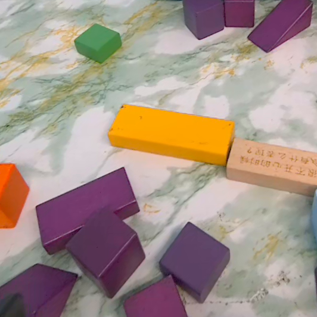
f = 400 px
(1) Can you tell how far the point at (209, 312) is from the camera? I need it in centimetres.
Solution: 24.1 cm
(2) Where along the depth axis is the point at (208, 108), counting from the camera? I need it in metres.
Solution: 0.325 m
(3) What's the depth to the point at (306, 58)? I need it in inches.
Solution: 13.4 in
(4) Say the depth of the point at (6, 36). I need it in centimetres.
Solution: 41.8 cm
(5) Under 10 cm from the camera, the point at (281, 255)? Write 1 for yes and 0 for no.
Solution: 0
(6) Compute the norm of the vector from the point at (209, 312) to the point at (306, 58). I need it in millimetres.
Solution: 219 mm
